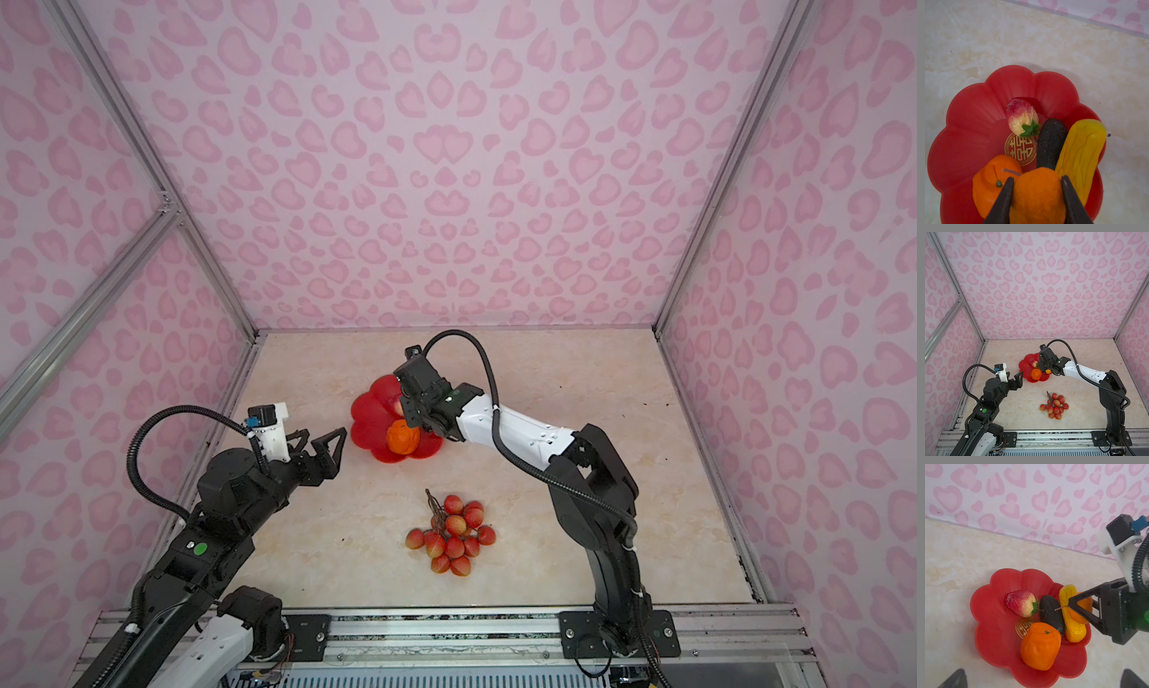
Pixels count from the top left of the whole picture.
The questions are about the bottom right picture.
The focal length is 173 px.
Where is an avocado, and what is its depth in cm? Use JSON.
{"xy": [1050, 613], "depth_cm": 37.7}
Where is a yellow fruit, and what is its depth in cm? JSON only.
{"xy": [1073, 629], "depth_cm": 35.5}
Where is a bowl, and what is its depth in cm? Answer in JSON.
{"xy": [993, 640], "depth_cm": 31.4}
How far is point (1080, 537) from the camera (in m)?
0.70
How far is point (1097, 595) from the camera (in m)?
0.23
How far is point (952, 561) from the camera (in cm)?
42.2
